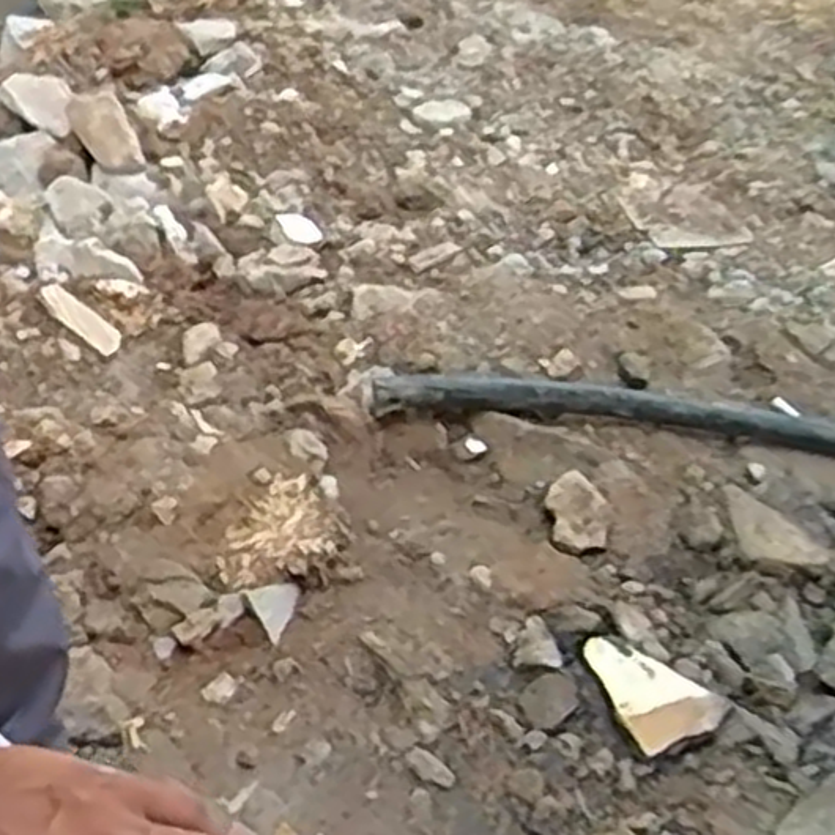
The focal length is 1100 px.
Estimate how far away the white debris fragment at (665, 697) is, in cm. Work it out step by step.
Edge pixels: (582, 649), (719, 725)
True size ≈ 11.3 cm
Size in the image = √((719 - 582)² + (725 - 649)²) = 157 px
Depth = focal length × true size / size in the image = 1100 × 11.3 / 157 = 79.2 cm
